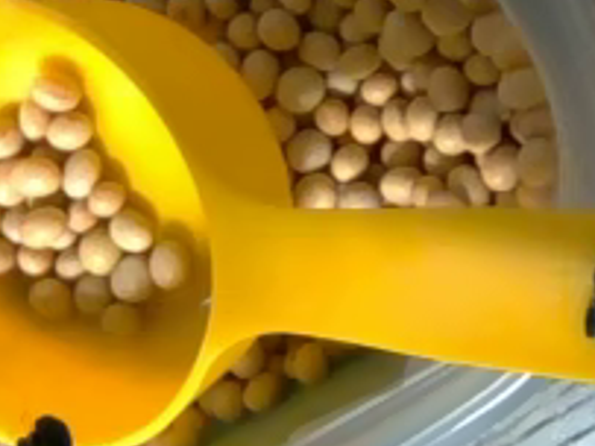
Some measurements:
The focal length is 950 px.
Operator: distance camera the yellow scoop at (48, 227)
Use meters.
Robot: Around 0.169 meters.
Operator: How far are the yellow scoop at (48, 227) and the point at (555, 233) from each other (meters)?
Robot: My estimate is 0.090 meters.
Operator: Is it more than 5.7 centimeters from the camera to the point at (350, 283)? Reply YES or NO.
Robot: YES
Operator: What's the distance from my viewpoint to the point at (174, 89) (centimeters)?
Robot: About 13.3 centimeters from the camera.
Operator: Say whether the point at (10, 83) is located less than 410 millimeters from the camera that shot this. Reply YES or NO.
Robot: YES
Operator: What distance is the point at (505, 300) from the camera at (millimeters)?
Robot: I'd say 114 millimeters.
